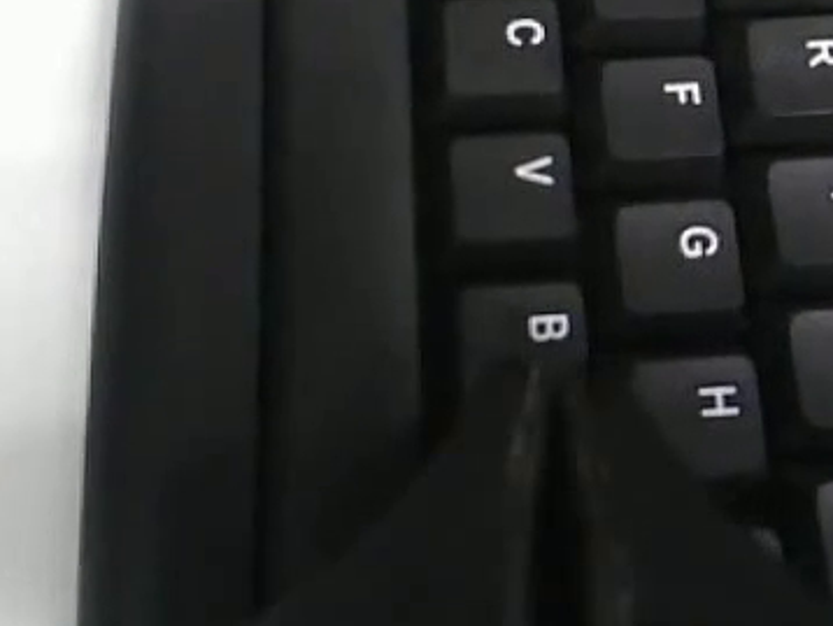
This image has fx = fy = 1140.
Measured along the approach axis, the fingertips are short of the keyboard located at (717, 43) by 4.3 cm.
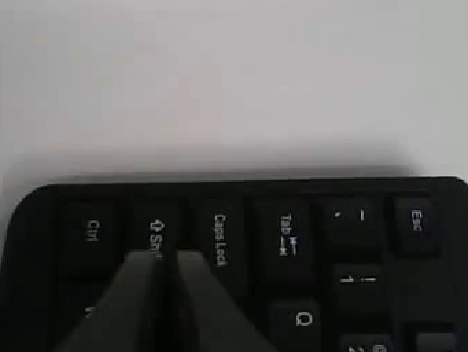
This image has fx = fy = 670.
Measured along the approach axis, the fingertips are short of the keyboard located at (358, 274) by 6.5 cm.
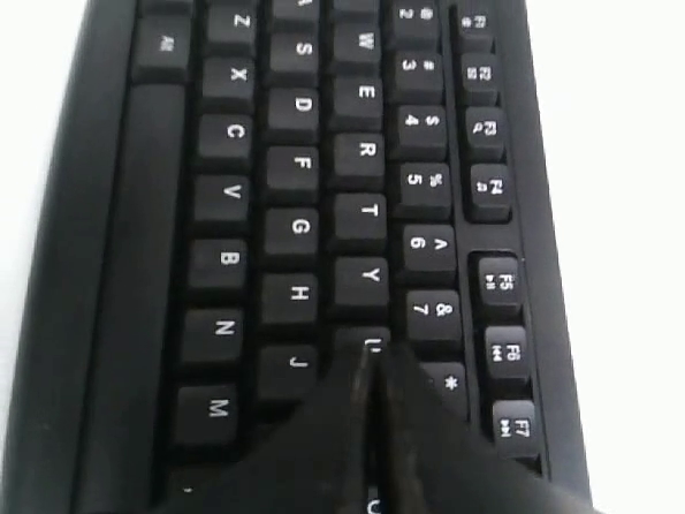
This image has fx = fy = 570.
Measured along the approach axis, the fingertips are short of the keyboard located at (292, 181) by 5.6 cm.
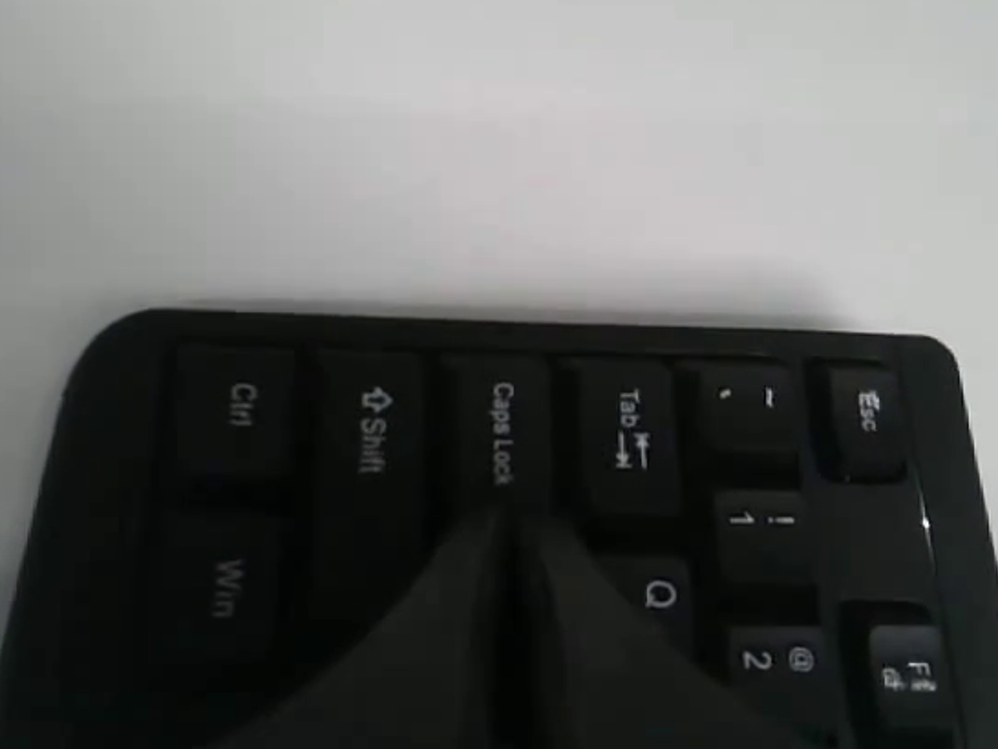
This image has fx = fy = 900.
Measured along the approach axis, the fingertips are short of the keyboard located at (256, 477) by 1.1 cm.
